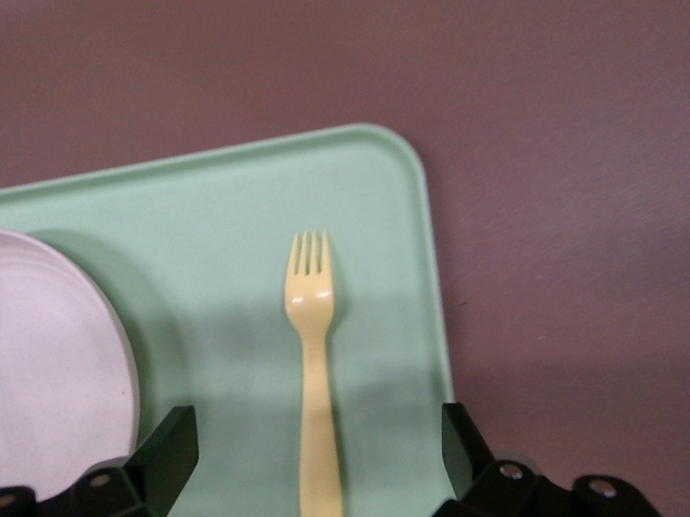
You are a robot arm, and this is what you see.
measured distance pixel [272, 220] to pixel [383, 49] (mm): 110
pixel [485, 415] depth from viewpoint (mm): 206
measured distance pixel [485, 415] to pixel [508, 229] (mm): 93
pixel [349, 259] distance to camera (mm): 219
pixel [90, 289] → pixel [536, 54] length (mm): 261
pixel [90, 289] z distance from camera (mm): 219
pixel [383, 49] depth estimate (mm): 223
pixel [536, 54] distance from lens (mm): 209
